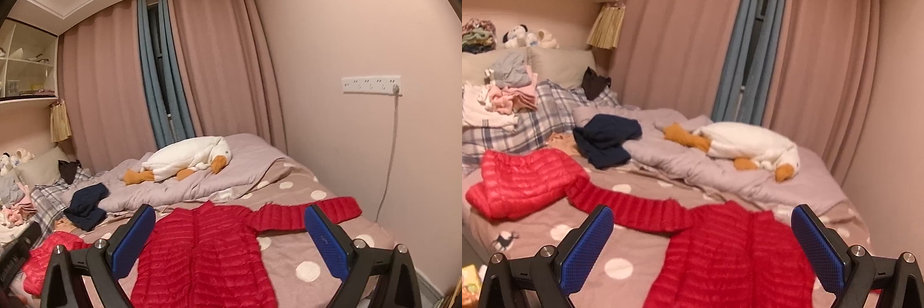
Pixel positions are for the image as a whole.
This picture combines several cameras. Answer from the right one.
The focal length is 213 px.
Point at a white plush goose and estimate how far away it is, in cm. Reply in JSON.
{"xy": [750, 146], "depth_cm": 105.5}
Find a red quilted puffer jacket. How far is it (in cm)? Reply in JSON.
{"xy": [732, 274], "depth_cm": 43.6}
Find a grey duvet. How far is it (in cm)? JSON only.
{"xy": [705, 170], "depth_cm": 90.0}
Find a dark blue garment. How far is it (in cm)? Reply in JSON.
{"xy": [604, 139], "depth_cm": 92.9}
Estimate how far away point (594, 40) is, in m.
1.582
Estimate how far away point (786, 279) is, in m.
0.451
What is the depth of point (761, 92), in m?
1.565
